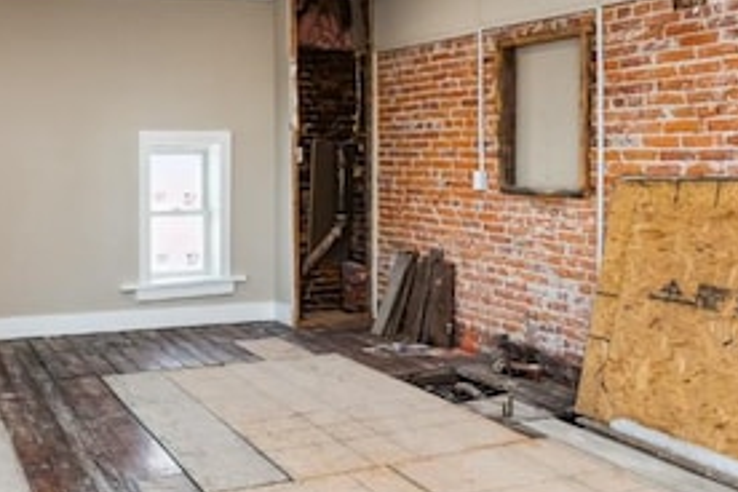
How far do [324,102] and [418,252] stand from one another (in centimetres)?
137

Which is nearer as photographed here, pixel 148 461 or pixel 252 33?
pixel 148 461

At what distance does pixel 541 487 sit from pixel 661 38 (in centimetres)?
223

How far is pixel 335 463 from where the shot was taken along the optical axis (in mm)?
4017

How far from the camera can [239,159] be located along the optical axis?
7008 millimetres

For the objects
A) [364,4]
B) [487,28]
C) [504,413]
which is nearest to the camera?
[504,413]

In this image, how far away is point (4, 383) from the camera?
202 inches

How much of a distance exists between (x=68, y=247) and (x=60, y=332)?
0.63m

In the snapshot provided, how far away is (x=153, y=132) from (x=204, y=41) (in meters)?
0.82

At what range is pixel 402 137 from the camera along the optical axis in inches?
260

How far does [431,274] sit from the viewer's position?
6.34m

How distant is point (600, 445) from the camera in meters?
4.40

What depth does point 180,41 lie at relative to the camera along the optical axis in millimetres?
6686

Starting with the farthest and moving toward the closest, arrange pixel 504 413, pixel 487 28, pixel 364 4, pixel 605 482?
pixel 364 4 > pixel 487 28 > pixel 504 413 > pixel 605 482

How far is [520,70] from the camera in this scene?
5619mm

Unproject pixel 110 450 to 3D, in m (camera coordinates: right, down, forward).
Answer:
(-1.18, 0.92, 4.11)

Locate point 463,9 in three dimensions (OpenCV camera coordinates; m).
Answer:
(0.61, -1.55, 5.86)

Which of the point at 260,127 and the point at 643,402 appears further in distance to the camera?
the point at 260,127

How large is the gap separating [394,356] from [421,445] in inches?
68.0

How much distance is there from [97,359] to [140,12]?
8.60 ft

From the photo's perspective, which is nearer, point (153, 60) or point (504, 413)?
point (504, 413)

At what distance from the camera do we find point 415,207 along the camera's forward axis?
6.53 metres

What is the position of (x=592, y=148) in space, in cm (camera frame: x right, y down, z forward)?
(118, -55, 506)
